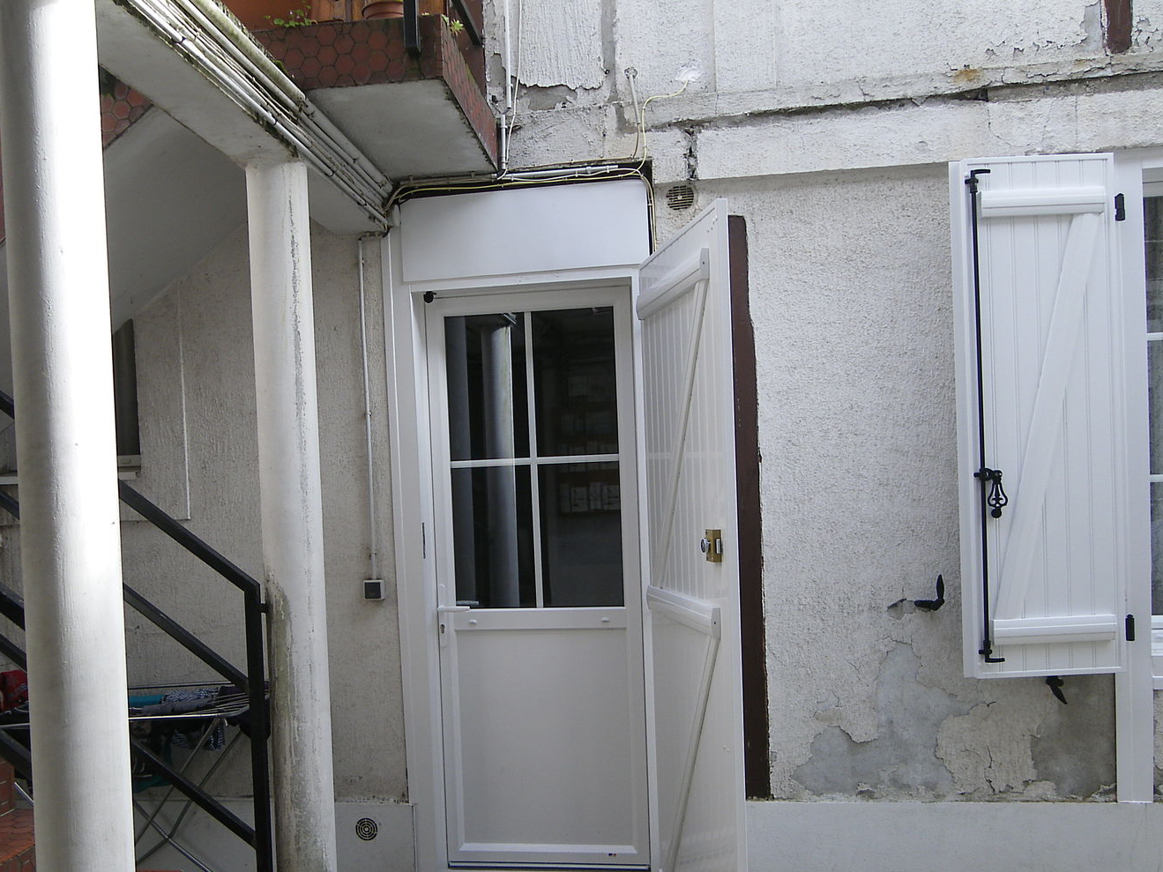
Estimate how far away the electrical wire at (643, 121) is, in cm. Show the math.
Opposite edges: (685, 81), (640, 161)
Physical size: about 32.8 cm
Size in pixels = sqrt((685 - 640)^2 + (161 - 81)^2) = 92 px
Focal length: about 1140 px
Distance from the camera = focal length * physical size / size in pixels = 1140 * 32.8 / 92 = 406.4 cm
